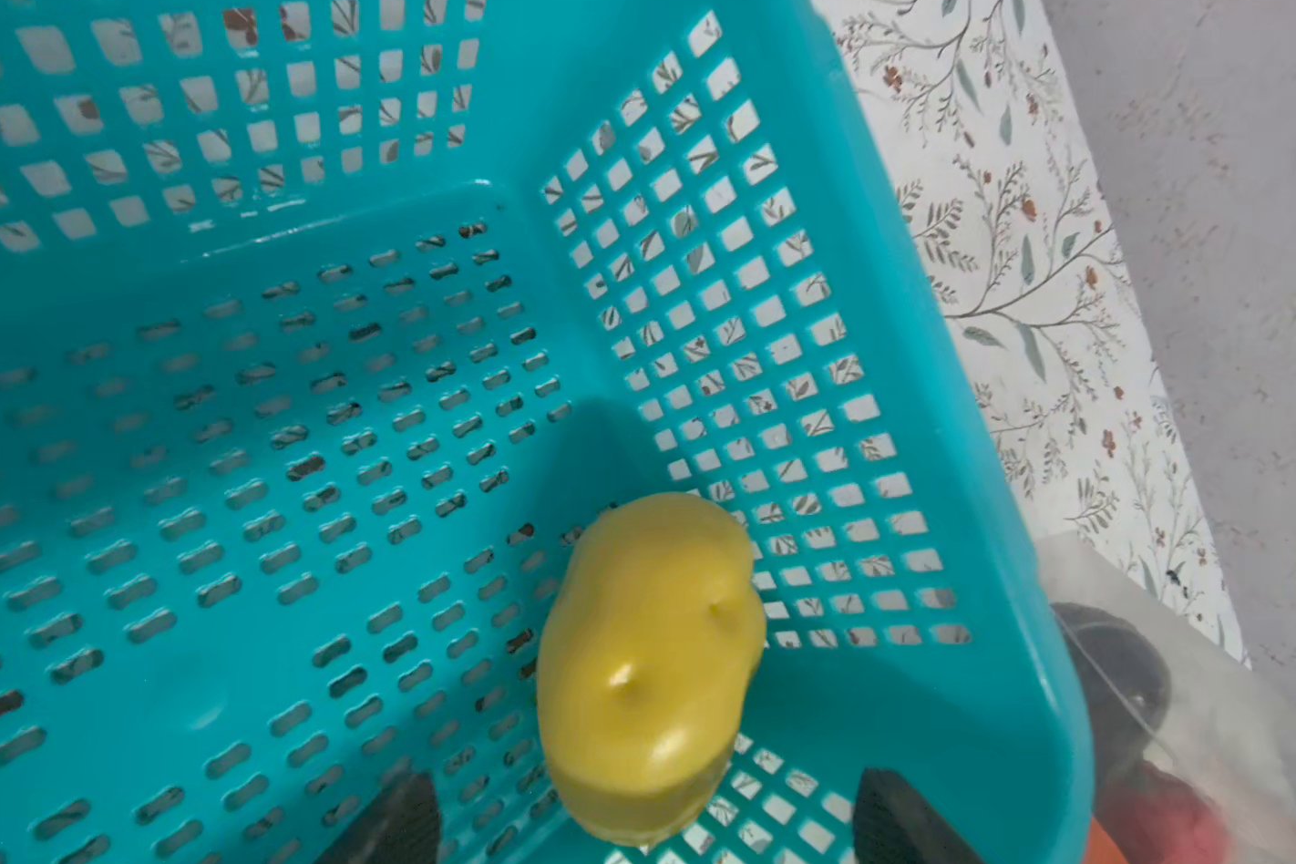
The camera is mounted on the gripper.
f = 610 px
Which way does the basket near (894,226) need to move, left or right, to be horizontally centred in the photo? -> left
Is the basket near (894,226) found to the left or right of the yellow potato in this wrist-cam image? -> right
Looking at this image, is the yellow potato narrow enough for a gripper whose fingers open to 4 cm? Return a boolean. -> false
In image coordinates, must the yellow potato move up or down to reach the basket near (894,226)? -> up
